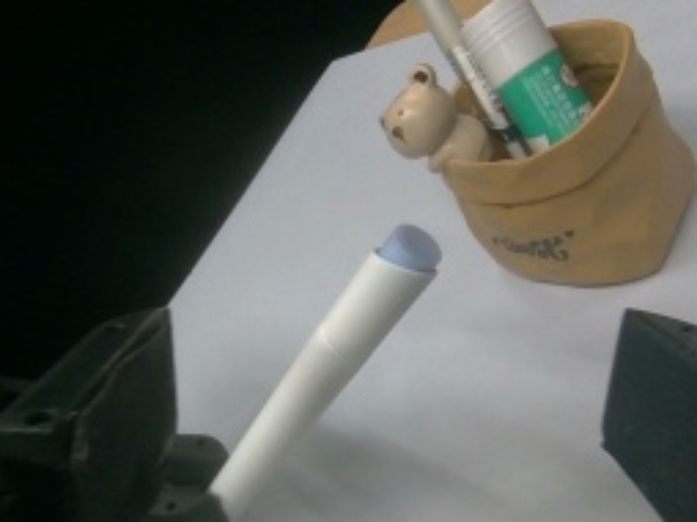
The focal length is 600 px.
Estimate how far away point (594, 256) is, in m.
0.218
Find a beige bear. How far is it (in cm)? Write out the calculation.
Pixel: (440, 133)
Opposite edges: (404, 155), (457, 107)
Apparent size = √((457 − 404)² + (155 − 107)²) = 72 px
Physical size ≈ 2.4 cm
Distance from the camera = focal length × physical size ÷ apparent size = 600 × 2.4 ÷ 72 = 20.0 cm
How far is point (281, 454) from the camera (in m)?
0.156
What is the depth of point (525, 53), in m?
0.207
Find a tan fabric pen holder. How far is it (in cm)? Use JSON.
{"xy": [572, 210], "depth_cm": 20.2}
